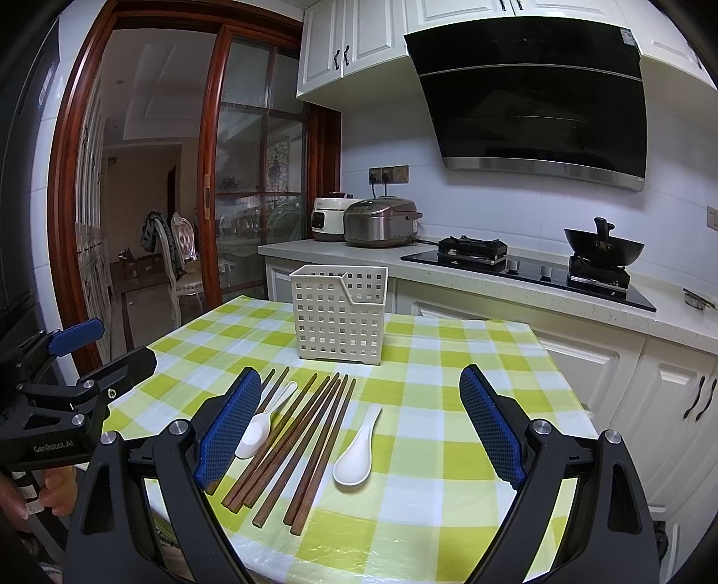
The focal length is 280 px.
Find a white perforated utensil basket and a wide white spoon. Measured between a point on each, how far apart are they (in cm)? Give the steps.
White perforated utensil basket: pixel (337, 303), depth ≈ 42.4 cm
Wide white spoon: pixel (260, 424), depth ≈ 28.0 cm
Offset in the image plane ≈ 15.9 cm
Depth offset = 42.4 - 28.0 = 14.4 cm
Distance = √(offset in the image plane² + depth offset²) = √(15.9² + 14.4²) = 21.5 cm
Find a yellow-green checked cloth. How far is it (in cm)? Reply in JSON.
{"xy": [432, 503], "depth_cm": 20.2}
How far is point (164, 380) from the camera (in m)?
0.365
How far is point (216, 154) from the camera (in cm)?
112.9
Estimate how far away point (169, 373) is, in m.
0.386
